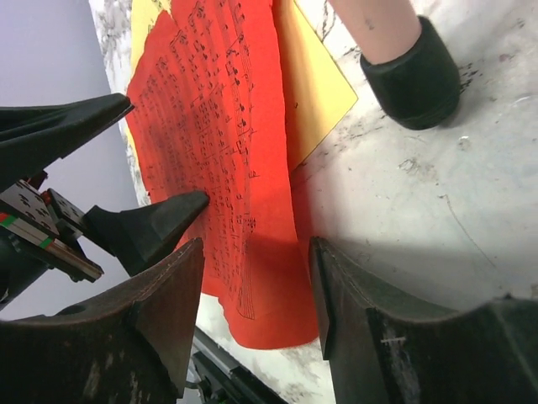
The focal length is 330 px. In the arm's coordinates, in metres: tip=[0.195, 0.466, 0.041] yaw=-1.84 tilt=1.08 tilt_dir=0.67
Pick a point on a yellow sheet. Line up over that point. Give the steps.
Yellow sheet: at (318, 94)
Going straight down, the gripper lands at: (273, 243)
Gap right in the image ≈ 0.011 m
Gap up in the image ≈ 0.065 m
Image right, in the arm's axes = (cos(yaw), sin(yaw)) = (cos(-1.84), sin(-1.84)) = (-0.266, -0.964)
Image up, in the arm's axes = (-sin(yaw), cos(yaw)) = (0.964, -0.266)
Move = gap right × image right + gap up × image up = 0.011 × (-0.266, -0.964) + 0.065 × (0.964, -0.266) = (0.060, -0.028) m
New position = tip + move = (0.195, 0.466) + (0.060, -0.028) = (0.255, 0.438) m
Distance to move = √(0.060² + (-0.028)²) = 0.066 m
Lined up before the move (within 0.02 m)? 0.066 ≥ 0.02, so no
